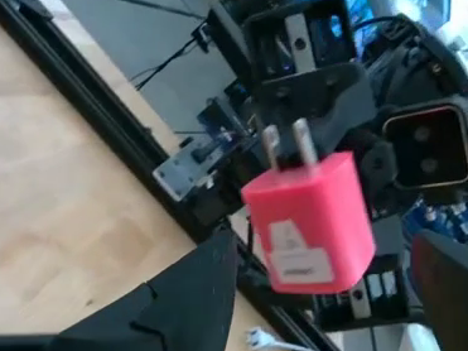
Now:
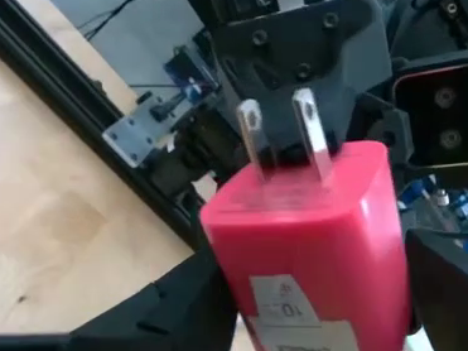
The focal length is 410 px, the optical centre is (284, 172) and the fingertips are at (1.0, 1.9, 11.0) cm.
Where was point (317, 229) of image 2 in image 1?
[304, 191]
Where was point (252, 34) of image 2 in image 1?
[277, 89]
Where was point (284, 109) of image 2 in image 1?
[291, 132]
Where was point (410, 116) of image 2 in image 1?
[395, 147]
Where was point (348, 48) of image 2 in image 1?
[340, 98]
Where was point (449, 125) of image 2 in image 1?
[428, 155]
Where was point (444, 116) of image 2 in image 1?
[425, 149]
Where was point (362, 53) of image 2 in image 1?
[351, 101]
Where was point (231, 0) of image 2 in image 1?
[264, 65]
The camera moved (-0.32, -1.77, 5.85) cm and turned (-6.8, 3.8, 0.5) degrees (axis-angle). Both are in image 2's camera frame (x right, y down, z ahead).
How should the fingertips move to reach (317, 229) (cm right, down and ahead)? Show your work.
Match in image 1: (304, 191)
Lens distortion: small
With the camera's turn undone = (304, 191) rotated by (6.8, -3.8, -0.5) degrees = (277, 142)
Shift in y = 142 - 229 = -87 px
Pixels from centre = 142 - 172 = -30 px
Depth = (focal length × move down - pixels from centre × move ahead) / shift = (410 × (-1.77) - (-30) × 5.85) / (-87) = (-725.7 - (-175.5)) / (-87) = -550.2 / (-87) = 6.3 cm
Right of the camera = (x - centre x) × depth / focal length = (317 - 284) × 6.3 / 410 = 0.5 cm
Down from the camera = (y - centre y) × depth / focal length = (229 - 172) × 6.3 / 410 = 0.9 cm
Offset = (right, down, depth) - fingertips = (0.5, 0.9, 6.3) - (1.0, 1.9, 11.0) = (-0.5, -1.0, -4.7) cm
Would closing now pinch that exact spot? no
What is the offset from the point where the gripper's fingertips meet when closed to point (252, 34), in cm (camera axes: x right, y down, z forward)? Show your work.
Match in image 1: (277, 89)
Lens distortion: small
With the camera's turn undone = (277, 89) rotated by (6.8, -3.8, -0.5) degrees = (248, 37)
Shift in x = 248 - 252 = -4 px, too small to triangulate
Estimated depth ≈ 13.8 cm
Right of the camera = (x - centre x) × depth / focal length = (252 - 284) × 13.8 / 410 = -1.1 cm
Down from the camera = (y - centre y) × depth / focal length = (34 - 172) × 13.8 / 410 = -4.6 cm
Offset = (right, down, depth) - fingertips = (-1.1, -4.6, 13.8) - (1.0, 1.9, 11.0) = (-2.1, -6.5, 2.8) cm
Would closing now pinch that exact spot? no
